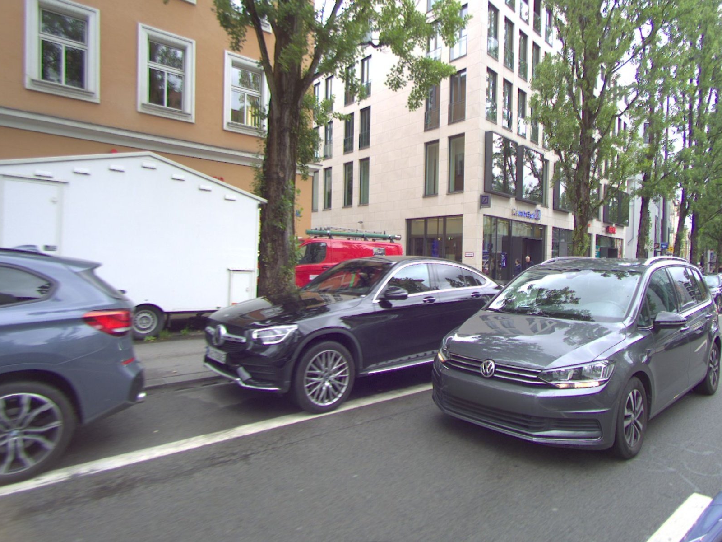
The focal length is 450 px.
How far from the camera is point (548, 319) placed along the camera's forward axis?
13.4 feet

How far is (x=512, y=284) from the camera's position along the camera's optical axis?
5.12m

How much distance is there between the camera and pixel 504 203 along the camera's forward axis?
25.3 m

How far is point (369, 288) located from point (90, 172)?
201 inches

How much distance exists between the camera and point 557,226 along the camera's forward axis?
30781 mm

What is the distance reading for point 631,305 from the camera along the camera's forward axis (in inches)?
160

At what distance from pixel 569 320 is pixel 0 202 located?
7.67 m

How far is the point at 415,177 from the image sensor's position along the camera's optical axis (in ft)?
88.9

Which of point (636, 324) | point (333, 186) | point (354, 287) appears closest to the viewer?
point (636, 324)

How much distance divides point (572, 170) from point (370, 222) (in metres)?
13.8

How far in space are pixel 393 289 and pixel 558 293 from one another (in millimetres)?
2222

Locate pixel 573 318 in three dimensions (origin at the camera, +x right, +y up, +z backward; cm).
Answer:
(191, -41, -394)

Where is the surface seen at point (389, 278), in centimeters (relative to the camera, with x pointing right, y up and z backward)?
(35, -9, -533)

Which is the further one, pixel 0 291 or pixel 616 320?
pixel 616 320

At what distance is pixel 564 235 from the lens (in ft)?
106

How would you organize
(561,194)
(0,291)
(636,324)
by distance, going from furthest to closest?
(561,194), (636,324), (0,291)

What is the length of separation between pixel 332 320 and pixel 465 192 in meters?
21.0

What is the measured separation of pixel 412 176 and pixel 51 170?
2216cm

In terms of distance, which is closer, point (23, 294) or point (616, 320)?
point (23, 294)

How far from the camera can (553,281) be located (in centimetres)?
569

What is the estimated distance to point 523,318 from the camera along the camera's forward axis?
13.5 ft

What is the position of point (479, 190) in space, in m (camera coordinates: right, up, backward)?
(6.32, 4.08, -23.43)
